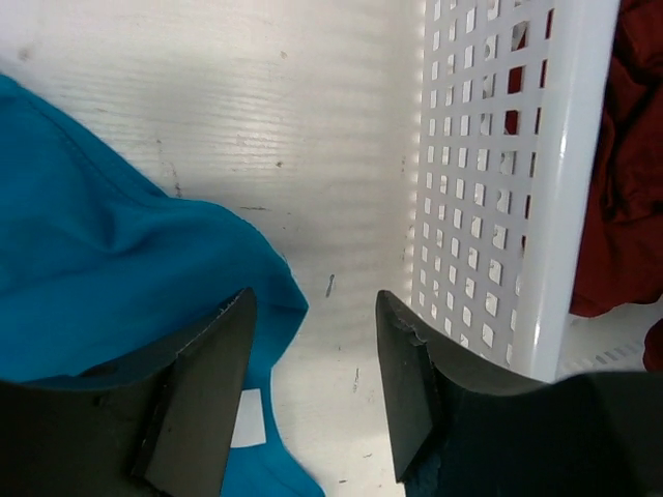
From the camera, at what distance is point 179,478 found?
79 millimetres

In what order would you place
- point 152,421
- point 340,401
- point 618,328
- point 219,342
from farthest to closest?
point 618,328
point 340,401
point 219,342
point 152,421

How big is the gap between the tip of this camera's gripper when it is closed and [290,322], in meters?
0.049

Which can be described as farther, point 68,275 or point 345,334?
point 345,334

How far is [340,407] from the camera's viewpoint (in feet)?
0.746

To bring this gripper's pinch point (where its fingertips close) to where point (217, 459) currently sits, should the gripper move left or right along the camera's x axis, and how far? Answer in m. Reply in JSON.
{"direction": "left", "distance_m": 0.023}

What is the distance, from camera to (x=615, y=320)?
0.264 m

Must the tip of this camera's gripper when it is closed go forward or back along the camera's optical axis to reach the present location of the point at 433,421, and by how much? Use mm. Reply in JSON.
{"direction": "back", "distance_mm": 81}

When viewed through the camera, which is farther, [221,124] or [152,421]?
[221,124]

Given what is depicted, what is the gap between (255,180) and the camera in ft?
0.583

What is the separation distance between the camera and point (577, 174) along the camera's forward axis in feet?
0.348

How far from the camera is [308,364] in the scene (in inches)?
8.37

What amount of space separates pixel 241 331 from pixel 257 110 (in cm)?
9.5

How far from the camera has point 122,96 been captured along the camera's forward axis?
0.499 ft

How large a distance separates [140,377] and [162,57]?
0.132 m

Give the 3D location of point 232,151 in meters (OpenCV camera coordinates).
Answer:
(-0.042, -0.043, 0.171)

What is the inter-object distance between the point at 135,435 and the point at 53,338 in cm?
12.3

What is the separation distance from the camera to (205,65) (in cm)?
15.9

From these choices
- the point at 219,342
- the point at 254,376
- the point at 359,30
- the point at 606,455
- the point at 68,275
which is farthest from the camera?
the point at 254,376

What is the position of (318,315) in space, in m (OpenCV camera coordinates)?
(-0.007, 0.031, 0.206)

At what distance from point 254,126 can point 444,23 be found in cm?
8.9

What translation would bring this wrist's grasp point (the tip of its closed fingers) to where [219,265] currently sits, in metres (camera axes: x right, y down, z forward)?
(-0.041, -0.012, 0.020)

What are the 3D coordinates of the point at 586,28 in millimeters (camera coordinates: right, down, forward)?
(61, -54, 96)

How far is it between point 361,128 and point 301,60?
0.039m

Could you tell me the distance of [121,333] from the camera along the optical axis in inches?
6.50

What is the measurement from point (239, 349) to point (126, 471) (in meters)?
0.063

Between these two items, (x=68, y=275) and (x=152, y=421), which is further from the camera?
(x=68, y=275)
